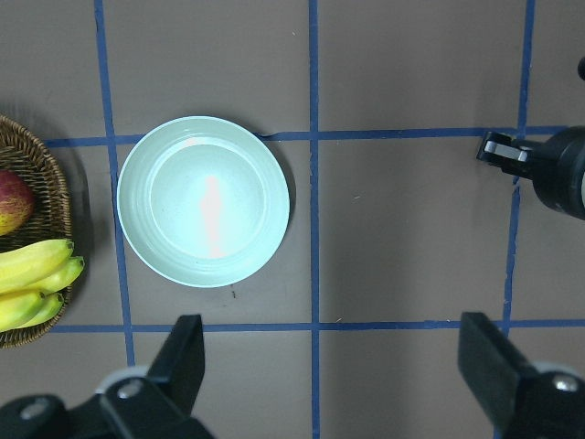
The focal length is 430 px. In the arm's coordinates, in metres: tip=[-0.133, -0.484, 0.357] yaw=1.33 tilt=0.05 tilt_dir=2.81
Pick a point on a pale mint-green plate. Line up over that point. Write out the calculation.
Pale mint-green plate: pixel (204, 201)
Going straight down, the gripper lands at: (315, 203)
Error right in the picture ~ -0.131 m
Error up in the picture ~ 0.005 m
Picture right, in the arm's axes = (cos(yaw), sin(yaw)) = (cos(1.33), sin(1.33)) = (0.238, 0.971)
Picture up, in the arm's axes = (-sin(yaw), cos(yaw)) = (-0.971, 0.238)
Move = error right * picture right + error up * picture up = -0.131 * (0.238, 0.971) + 0.005 * (-0.971, 0.238) = (-0.036, -0.126) m
Target = tip + move = (-0.133, -0.484) + (-0.036, -0.126) = (-0.169, -0.610) m
Length of the move = sqrt((-0.036)**2 + (-0.126)**2) = 0.131 m
Lined up already (within 0.02 m)? 0.131 >= 0.02, so no
